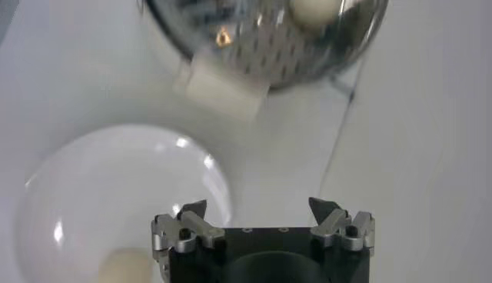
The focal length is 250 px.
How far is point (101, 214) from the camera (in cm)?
39.4
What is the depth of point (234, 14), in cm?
30.6
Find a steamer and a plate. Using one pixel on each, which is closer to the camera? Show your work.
Steamer: at (261, 38), depth ≈ 32.4 cm
Plate: at (124, 192), depth ≈ 40.3 cm
Depths: 32.4 < 40.3
Answer: steamer
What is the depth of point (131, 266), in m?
0.418
